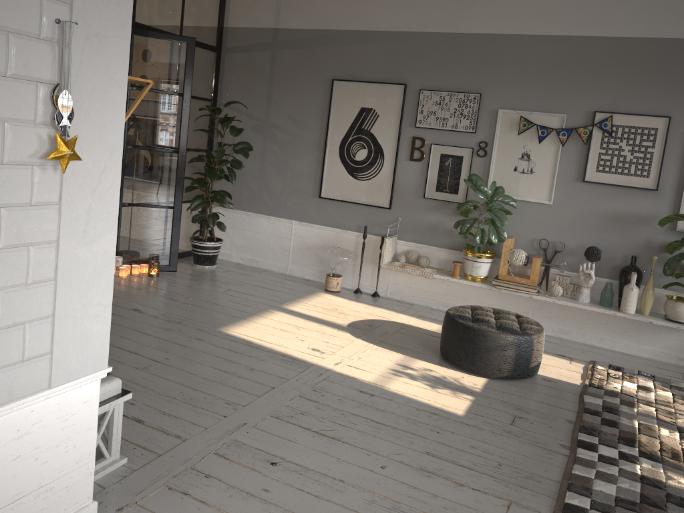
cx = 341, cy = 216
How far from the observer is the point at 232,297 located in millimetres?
5313

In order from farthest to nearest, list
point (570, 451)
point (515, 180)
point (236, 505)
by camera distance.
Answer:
point (515, 180), point (570, 451), point (236, 505)

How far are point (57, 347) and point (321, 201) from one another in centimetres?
445

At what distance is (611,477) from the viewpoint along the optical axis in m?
2.88

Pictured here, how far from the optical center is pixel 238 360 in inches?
152

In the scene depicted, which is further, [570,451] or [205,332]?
[205,332]

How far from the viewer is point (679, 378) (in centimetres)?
453

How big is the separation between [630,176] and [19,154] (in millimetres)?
4659

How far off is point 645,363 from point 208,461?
376 centimetres

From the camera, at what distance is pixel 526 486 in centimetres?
276

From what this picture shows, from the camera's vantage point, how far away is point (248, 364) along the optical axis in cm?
382

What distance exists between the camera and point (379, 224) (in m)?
5.98

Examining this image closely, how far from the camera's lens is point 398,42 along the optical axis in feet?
19.0

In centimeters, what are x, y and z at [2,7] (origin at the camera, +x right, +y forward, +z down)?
(-90, 156, -55)

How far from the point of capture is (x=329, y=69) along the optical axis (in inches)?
241

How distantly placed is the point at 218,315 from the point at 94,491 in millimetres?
2424

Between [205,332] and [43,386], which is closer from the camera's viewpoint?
[43,386]

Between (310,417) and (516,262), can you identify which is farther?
(516,262)

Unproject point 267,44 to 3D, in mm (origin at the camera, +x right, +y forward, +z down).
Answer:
(-810, 6431, -1868)

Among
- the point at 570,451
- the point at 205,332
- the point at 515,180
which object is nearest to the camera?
the point at 570,451

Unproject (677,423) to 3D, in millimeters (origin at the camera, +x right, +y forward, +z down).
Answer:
(2068, 3641, 1280)

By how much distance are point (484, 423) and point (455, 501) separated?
85cm

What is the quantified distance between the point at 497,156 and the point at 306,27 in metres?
2.44
